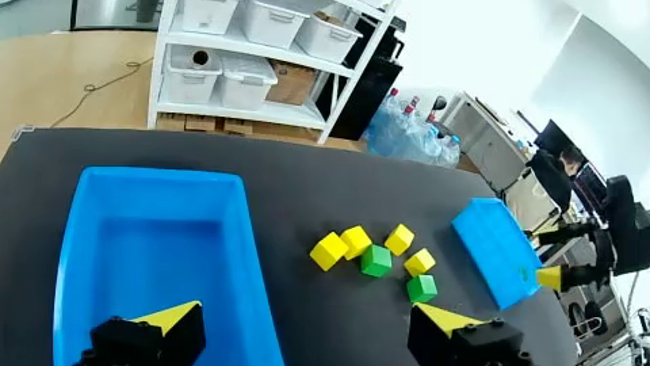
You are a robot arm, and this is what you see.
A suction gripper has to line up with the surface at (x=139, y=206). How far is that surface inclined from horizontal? 86 deg
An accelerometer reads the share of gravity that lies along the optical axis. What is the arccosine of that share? 54 deg
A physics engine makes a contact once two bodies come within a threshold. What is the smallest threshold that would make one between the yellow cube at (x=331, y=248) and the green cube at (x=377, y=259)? 37 mm
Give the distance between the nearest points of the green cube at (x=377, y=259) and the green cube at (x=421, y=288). 41 mm
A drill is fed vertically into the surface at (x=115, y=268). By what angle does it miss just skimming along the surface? 90 deg
